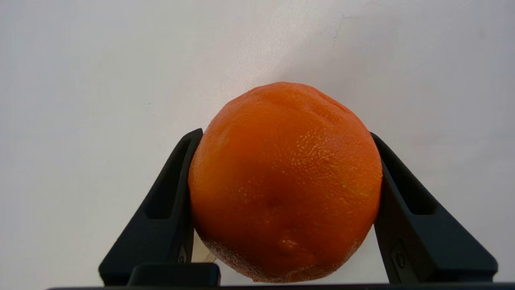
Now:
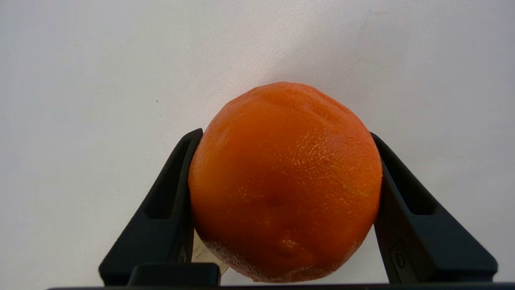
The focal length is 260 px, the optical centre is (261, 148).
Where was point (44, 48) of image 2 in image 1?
[42, 55]
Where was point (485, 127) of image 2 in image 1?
[452, 120]
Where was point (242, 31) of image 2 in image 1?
[223, 35]
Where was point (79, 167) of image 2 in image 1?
[76, 165]
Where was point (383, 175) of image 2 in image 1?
on the gripper
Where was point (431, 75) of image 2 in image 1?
[400, 73]
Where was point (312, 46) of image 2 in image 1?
[288, 48]
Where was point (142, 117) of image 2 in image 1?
[133, 116]
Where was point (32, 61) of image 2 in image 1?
[31, 67]
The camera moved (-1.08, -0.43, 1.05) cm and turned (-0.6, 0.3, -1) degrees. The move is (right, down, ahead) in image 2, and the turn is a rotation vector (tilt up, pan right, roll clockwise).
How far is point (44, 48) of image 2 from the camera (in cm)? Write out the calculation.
In image 1: (42, 55)
Lens distortion: small
Corrected for the turn = (42, 55) rotated by (0.6, -0.3, 1) degrees = (40, 48)
Shift in x = 40 - 44 = -4 px, too small to triangulate
Estimated depth ≈ 13.7 cm
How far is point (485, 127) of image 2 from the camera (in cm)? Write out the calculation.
In image 1: (452, 120)
Lens distortion: small
Corrected for the turn = (452, 120) rotated by (0.6, -0.3, 1) degrees = (451, 121)
Shift in x = 451 - 485 = -34 px
Pixels from centre = 451 - 261 = 190 px
Depth = (focal length × move right - pixels from centre × move ahead) / shift = (260 × (-1.08) - 190 × 1.05) / (-34) = (-280.8 - 199.5) / (-34) = -480.3 / (-34) = 14.1 cm
